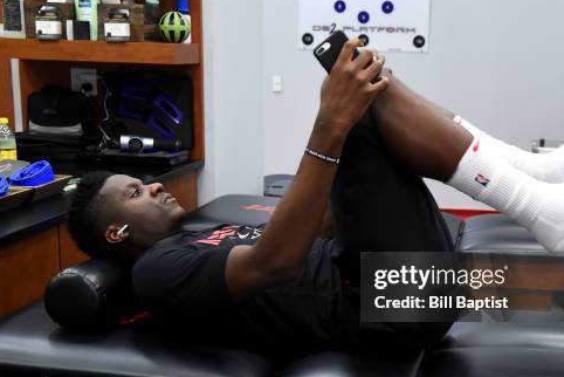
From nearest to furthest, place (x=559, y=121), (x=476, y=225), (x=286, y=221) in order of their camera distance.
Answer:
(x=286, y=221) → (x=476, y=225) → (x=559, y=121)

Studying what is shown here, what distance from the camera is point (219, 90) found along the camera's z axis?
9.60ft

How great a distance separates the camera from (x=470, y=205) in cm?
513

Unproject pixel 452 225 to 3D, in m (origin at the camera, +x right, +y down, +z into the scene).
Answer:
(0.60, 0.13, 2.61)

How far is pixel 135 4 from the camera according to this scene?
2716 mm

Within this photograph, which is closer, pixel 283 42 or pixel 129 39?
pixel 129 39

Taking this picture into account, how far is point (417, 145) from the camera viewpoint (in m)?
1.43

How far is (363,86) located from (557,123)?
4.01 meters

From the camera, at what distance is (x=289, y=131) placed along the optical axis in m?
5.42

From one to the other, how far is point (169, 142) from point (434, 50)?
2.76 metres

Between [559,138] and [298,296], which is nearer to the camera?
[298,296]

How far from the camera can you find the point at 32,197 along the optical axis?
207 cm

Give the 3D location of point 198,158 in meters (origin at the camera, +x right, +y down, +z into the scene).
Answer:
(-0.33, -0.12, 2.96)

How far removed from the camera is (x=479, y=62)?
5.03m

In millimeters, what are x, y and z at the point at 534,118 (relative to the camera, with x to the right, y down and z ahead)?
(1709, -472, 5009)

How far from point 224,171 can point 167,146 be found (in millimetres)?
295

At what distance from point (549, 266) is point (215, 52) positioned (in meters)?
1.50

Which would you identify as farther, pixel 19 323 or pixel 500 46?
pixel 500 46

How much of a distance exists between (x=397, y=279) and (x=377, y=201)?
6.1 inches

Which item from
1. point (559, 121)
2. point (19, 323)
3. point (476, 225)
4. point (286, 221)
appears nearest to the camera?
point (286, 221)

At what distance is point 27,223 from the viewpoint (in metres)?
1.88

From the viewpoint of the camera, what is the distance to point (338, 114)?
136 cm

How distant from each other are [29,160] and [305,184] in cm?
172
